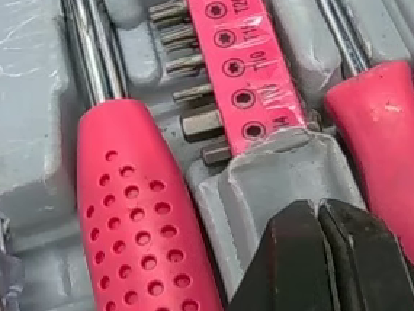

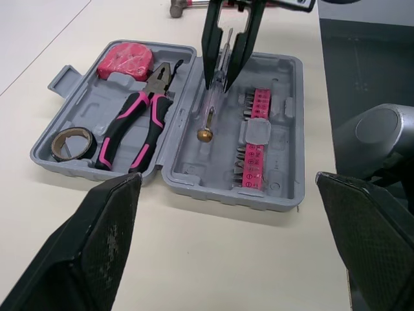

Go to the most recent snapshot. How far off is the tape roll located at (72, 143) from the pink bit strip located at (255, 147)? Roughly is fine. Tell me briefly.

Estimated: 18 centimetres.

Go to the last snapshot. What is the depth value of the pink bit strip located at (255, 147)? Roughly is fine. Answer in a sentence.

It's 23 centimetres away.

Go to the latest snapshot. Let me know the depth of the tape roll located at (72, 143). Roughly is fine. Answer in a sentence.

Its depth is about 25 centimetres.

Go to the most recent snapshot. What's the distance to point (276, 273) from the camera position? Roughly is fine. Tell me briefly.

Around 19 centimetres.

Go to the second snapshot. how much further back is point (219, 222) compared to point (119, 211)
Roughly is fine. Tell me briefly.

14 centimetres farther.

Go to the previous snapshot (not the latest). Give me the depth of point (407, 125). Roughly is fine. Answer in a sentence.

The depth is 10 centimetres.

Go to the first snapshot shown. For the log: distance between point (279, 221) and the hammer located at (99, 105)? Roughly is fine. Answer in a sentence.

It comes to 5 centimetres.

